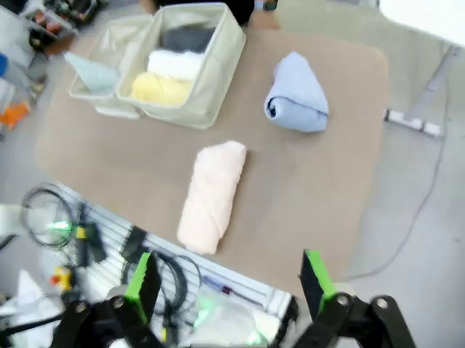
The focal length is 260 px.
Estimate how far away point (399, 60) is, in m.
1.31
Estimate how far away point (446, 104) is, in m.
1.18
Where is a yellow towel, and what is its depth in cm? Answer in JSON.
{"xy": [154, 88], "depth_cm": 59.6}
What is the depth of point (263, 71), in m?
0.60
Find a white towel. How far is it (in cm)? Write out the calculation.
Pixel: (219, 164)
Edge pixels: (196, 251), (224, 143)
Size in the image = sqrt((224 - 196)**2 + (251 - 143)**2) = 112 px
Physical size ~ 22.7 cm
Distance = focal length * physical size / size in the image = 260 * 22.7 / 112 = 52.7 cm
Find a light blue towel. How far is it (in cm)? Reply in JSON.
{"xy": [296, 103], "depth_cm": 41.5}
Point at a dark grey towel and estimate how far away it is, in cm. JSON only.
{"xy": [183, 39], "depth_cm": 60.3}
